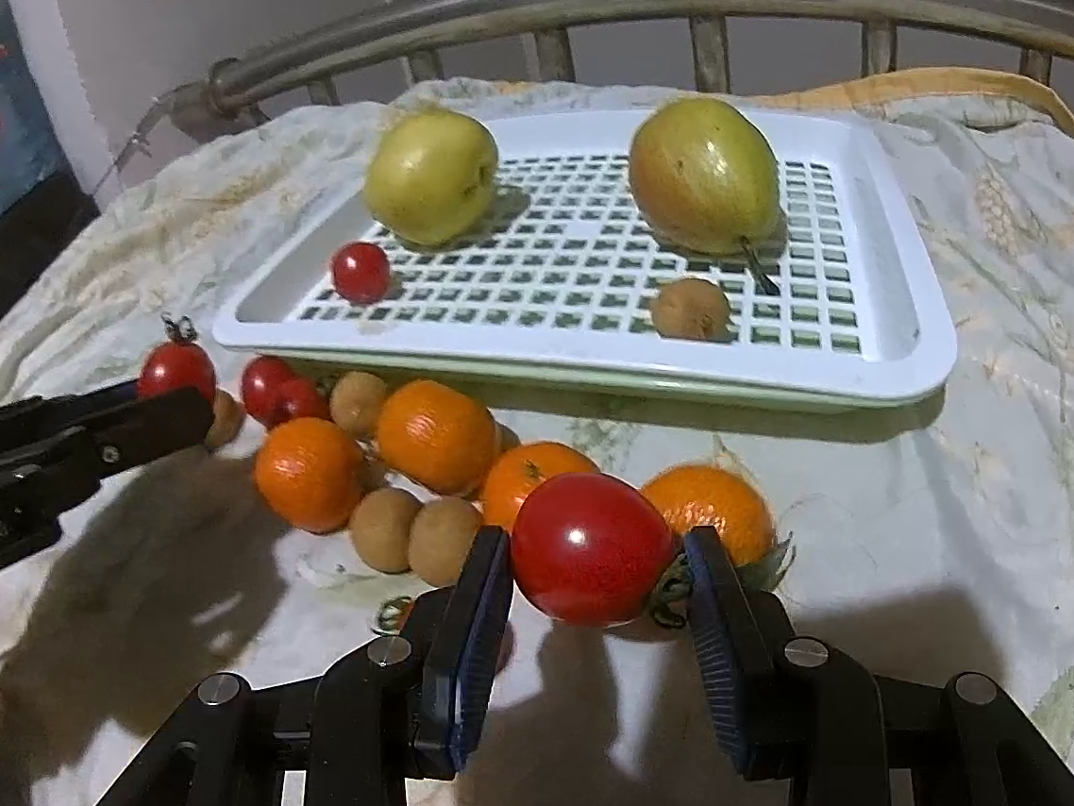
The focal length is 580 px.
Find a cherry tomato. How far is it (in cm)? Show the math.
Location: (592, 547)
Edges: (520, 510), (654, 587)
Span in the image = √((654 − 520)² + (587 − 510)²) = 155 px
Physical span ≈ 3.0 cm
Depth = focal length × physical span ÷ span in the image = 580 × 3.0 ÷ 155 = 11.2 cm
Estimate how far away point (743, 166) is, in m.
0.216
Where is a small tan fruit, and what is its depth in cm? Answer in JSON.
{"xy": [444, 527], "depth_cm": 15.8}
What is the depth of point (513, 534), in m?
0.112
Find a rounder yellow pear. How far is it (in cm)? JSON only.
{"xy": [429, 181], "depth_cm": 25.8}
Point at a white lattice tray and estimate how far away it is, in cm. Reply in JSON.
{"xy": [545, 296], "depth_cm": 25.3}
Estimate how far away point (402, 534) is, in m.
0.163
